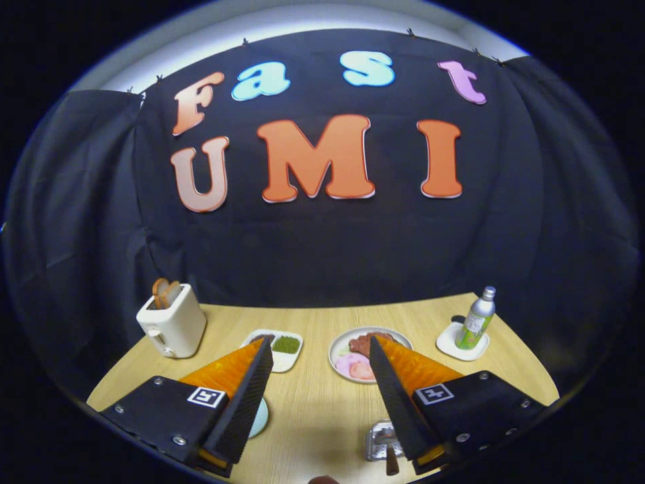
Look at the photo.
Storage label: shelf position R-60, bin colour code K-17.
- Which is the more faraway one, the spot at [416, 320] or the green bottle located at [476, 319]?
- the spot at [416, 320]
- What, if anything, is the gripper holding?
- The gripper is not holding anything.
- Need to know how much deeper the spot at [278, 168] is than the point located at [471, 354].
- 28.5 cm
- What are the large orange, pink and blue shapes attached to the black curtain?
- Decorative letters
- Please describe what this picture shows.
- A fisheye view shows an open two-fingered gripper over a wooden table holding a toaster-like white appliance, dishes of food and a bottle, with a black curtain bearing colourful letters behind it.
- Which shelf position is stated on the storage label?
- The stated shelf position is R-60.
